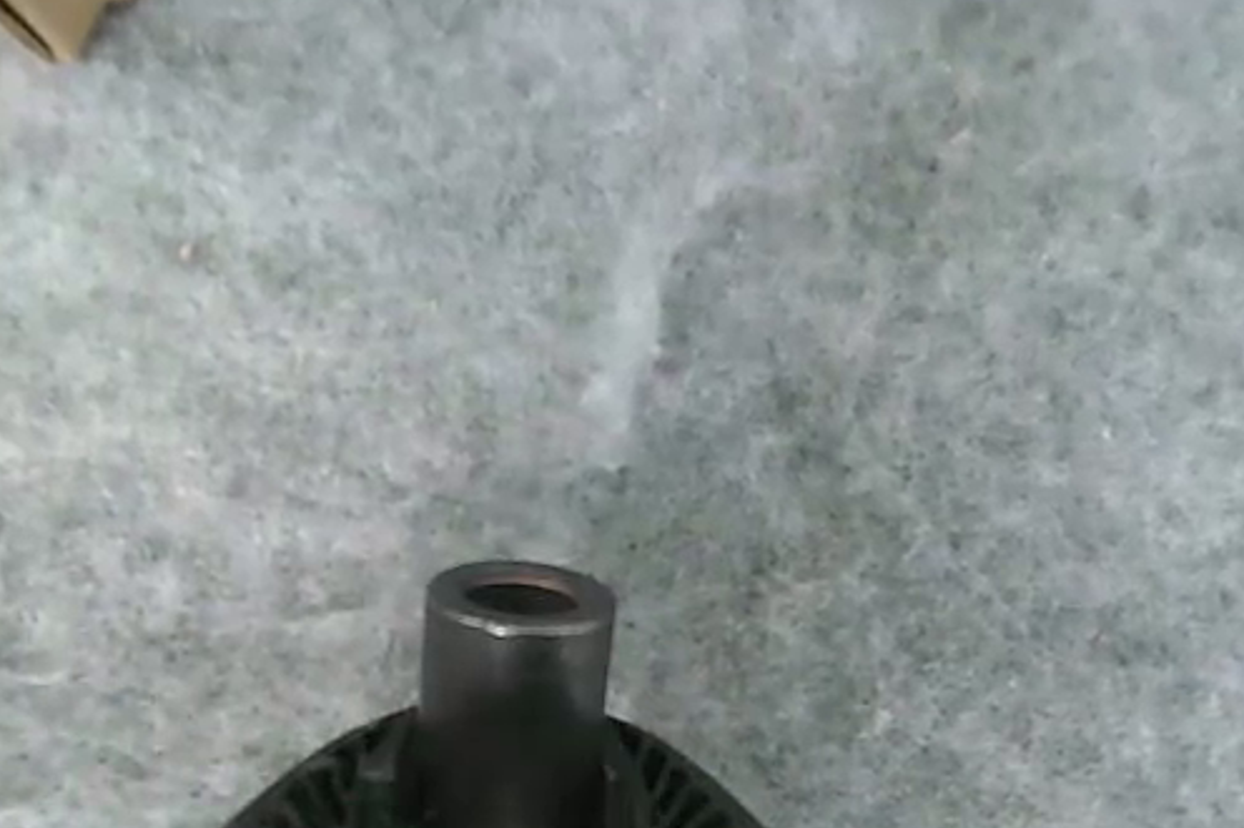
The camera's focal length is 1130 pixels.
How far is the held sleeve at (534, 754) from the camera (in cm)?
12.0
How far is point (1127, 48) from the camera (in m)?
0.143
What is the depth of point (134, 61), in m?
0.135
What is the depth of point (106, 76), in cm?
13.5
